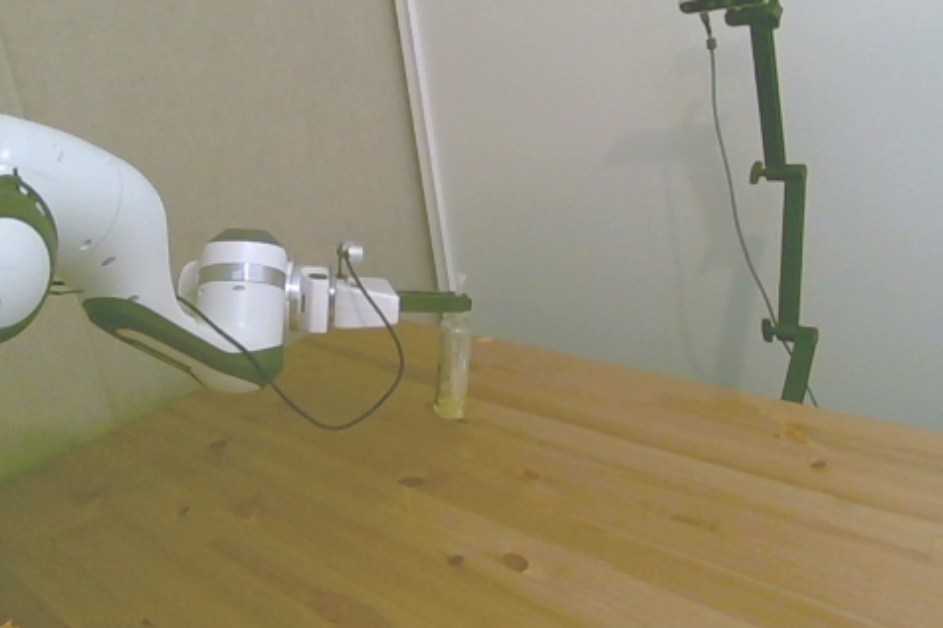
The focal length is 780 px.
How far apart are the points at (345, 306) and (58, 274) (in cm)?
31.7
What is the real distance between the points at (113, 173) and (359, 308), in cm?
32.8
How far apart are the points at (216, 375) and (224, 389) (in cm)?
3.3
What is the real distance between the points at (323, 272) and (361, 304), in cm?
8.1
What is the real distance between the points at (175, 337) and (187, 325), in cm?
1.8
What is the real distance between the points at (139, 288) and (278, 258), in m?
0.199
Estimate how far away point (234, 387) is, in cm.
82.3
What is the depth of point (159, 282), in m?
0.699
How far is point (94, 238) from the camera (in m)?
0.633
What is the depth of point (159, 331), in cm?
70.9
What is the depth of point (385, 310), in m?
0.897
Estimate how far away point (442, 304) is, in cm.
99.2
